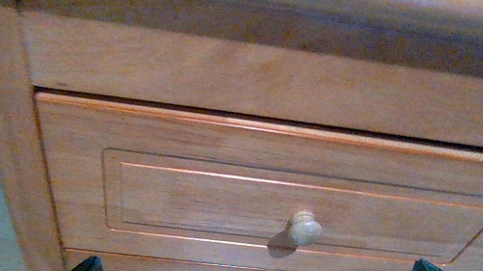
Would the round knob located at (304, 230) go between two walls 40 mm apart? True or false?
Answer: True.
